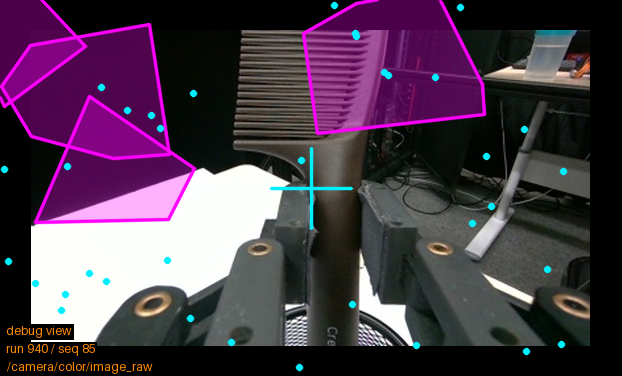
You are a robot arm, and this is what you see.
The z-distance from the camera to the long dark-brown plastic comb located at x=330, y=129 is 9.8 cm.
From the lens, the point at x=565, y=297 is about 6.0 cm away.
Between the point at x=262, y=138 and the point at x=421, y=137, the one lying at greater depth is the point at x=421, y=137.
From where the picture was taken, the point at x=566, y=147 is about 142.4 cm away.
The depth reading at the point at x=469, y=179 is 179.1 cm.
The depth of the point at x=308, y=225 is 7.8 cm.
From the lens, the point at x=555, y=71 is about 83.6 cm away.
